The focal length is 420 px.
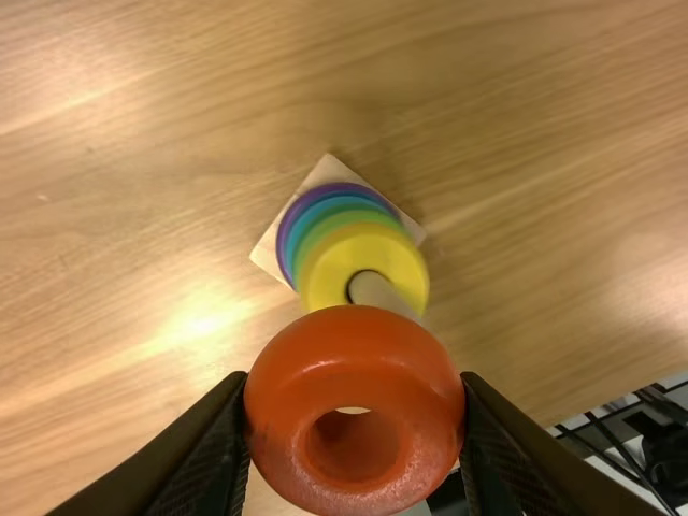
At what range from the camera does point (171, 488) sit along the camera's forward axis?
6.3 cm

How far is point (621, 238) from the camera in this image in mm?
310

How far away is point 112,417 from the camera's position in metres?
0.292

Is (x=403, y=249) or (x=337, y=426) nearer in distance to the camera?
(x=337, y=426)

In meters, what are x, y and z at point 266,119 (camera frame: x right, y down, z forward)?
(-0.053, -0.088, 0.272)

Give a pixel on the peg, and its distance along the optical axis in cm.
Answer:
(381, 291), 13.5 cm

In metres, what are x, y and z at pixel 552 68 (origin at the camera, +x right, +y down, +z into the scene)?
(0.141, -0.129, 0.287)

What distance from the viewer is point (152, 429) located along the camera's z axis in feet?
0.970

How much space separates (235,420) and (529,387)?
0.296 metres

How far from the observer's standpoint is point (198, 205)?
0.276m

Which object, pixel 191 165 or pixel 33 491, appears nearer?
pixel 191 165

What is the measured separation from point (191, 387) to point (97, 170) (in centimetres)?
15.8

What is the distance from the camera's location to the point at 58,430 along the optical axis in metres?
0.289

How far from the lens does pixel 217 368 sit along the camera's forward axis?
294 millimetres

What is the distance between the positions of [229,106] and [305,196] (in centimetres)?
8.3

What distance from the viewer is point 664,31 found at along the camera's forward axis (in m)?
0.291

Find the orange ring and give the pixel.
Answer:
(350,350)

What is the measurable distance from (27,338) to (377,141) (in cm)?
26.9

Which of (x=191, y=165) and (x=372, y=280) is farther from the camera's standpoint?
(x=191, y=165)
